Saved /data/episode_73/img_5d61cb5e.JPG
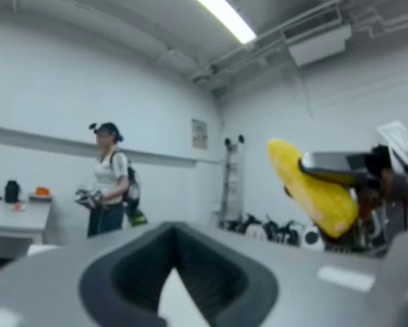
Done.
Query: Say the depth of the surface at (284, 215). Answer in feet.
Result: ~9 feet.
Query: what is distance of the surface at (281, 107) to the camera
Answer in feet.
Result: ~9 feet.
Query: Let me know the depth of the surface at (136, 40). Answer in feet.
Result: ~6 feet.
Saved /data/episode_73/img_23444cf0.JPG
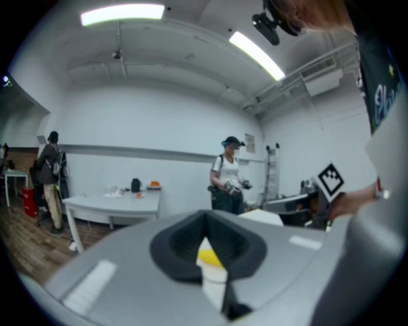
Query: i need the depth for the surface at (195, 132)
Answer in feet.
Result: ~6 feet.
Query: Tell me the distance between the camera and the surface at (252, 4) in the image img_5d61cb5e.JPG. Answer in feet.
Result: ~6 feet.
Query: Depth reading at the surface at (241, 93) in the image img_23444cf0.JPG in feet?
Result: ~7 feet.
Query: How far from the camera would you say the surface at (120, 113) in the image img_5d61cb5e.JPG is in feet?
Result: ~6 feet.
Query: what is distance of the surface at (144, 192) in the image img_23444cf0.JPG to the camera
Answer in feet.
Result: ~4 feet.
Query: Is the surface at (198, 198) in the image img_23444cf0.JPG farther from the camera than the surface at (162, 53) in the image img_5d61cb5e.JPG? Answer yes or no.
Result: No.
